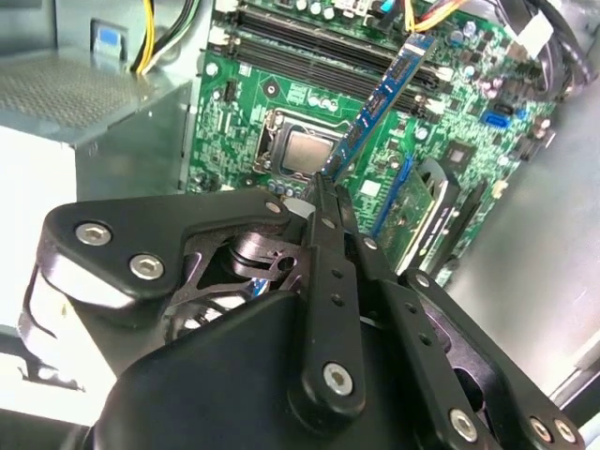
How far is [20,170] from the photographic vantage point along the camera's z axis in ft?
0.487

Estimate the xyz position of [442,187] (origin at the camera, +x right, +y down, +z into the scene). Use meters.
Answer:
(0.086, -0.020, 0.223)

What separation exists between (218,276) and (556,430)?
0.092 meters

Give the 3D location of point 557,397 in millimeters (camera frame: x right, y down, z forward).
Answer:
(126, 86, 180)

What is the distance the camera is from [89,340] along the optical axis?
68 mm

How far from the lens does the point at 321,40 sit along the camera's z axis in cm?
24.1

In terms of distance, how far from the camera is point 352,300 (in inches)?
3.47

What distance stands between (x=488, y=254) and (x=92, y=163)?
11.09 inches

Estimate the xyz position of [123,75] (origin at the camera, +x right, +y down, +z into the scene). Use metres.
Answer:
(-0.114, -0.095, 0.240)

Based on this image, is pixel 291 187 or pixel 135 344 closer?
pixel 135 344

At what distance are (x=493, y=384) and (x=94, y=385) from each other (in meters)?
0.092

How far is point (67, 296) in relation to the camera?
0.071 meters

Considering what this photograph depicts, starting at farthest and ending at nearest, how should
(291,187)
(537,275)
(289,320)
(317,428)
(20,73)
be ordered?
(291,187) > (537,275) > (20,73) > (289,320) > (317,428)

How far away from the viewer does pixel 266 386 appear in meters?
0.066

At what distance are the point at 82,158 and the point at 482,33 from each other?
24.4 cm

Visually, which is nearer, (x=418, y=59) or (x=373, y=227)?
(x=418, y=59)

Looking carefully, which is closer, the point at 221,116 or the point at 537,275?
the point at 537,275

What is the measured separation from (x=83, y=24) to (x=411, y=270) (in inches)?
11.02

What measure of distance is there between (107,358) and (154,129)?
18.6 cm

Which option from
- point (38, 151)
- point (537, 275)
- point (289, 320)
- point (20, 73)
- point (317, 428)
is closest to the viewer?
point (317, 428)

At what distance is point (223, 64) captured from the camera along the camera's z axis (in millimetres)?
258

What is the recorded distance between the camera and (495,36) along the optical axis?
238mm

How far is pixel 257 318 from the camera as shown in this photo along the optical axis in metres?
0.079
